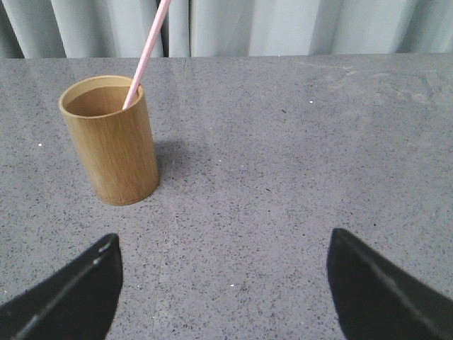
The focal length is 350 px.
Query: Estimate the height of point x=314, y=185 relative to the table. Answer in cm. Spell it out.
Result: Zero centimetres.
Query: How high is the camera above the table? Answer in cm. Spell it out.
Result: Thirty-two centimetres.
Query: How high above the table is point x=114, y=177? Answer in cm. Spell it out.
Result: Five centimetres.
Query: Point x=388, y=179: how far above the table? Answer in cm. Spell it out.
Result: Zero centimetres.
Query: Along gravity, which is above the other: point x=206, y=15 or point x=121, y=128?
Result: Point x=121, y=128.
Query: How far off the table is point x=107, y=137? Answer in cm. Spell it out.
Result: Eleven centimetres.
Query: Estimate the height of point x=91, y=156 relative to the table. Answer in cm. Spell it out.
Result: Eight centimetres.
